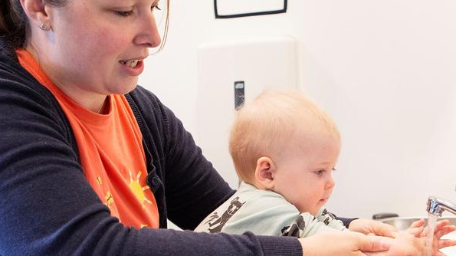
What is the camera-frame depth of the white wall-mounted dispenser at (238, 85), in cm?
172.2
